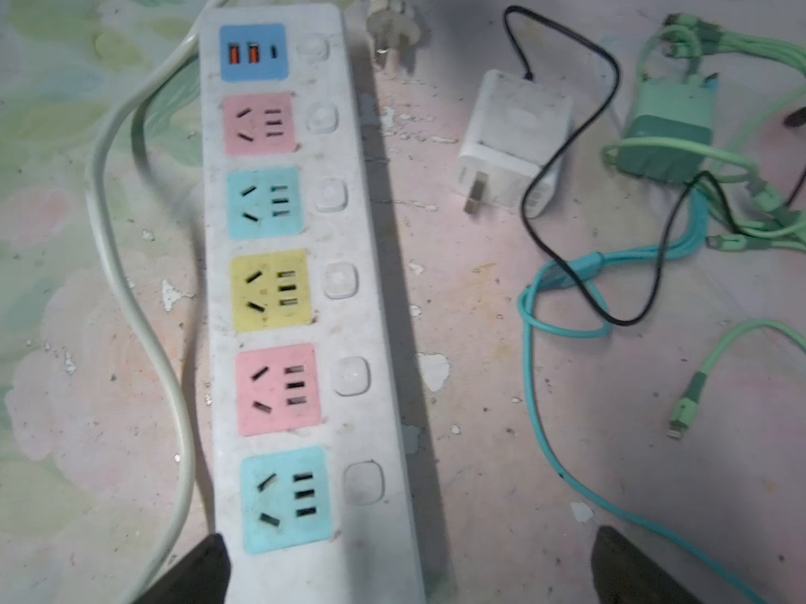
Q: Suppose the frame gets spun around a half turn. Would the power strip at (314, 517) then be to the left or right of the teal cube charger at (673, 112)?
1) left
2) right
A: 2
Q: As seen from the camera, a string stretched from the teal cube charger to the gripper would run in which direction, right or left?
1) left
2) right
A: 1
